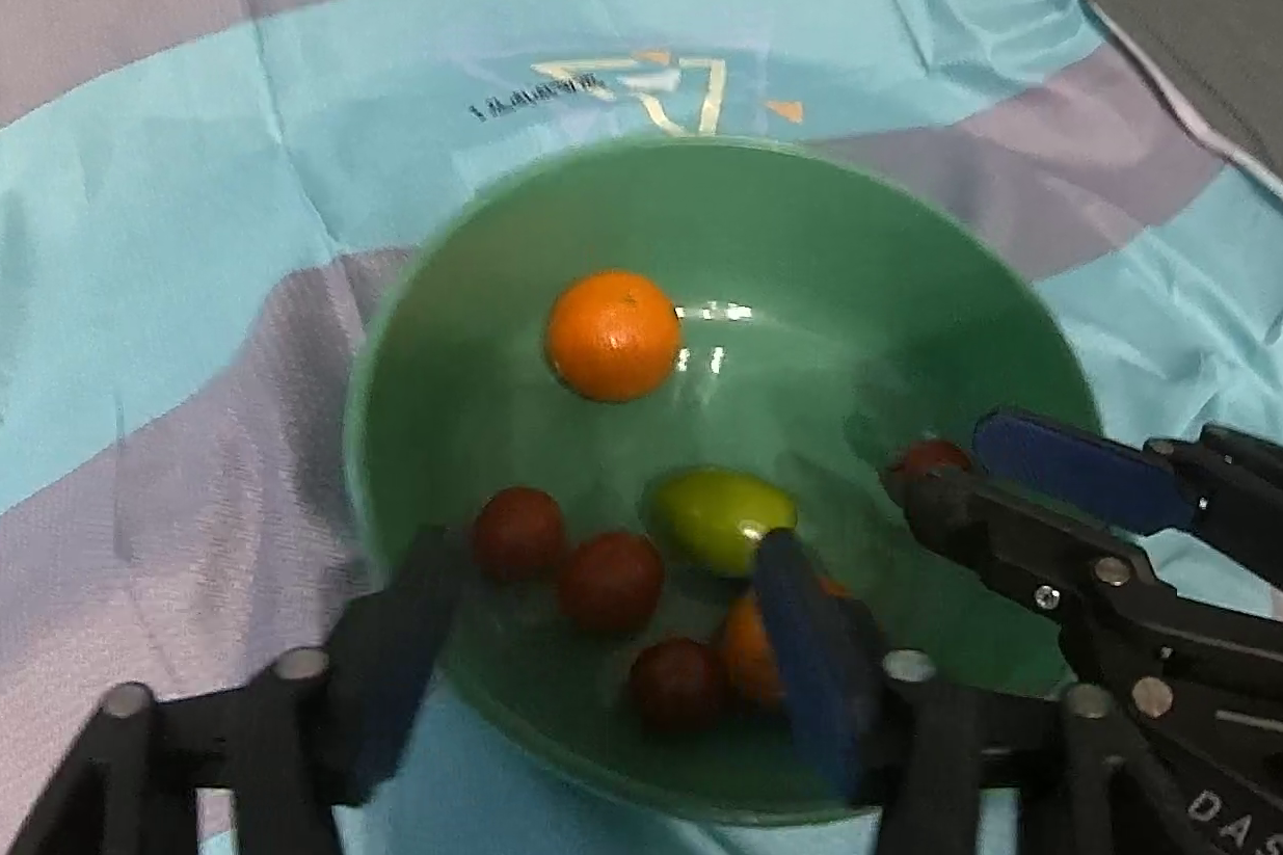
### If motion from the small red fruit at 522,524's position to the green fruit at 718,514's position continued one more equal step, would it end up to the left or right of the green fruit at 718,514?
right

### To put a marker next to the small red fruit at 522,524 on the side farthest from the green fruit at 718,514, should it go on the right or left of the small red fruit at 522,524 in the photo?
left

